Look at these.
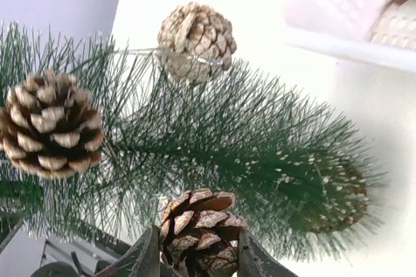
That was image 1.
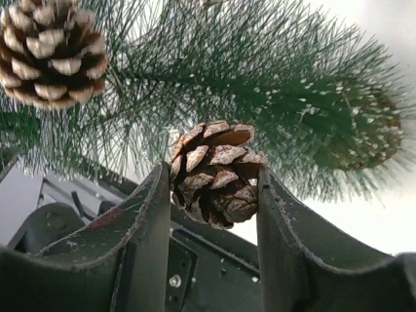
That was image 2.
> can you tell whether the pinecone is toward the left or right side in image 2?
left
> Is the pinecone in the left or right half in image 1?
left
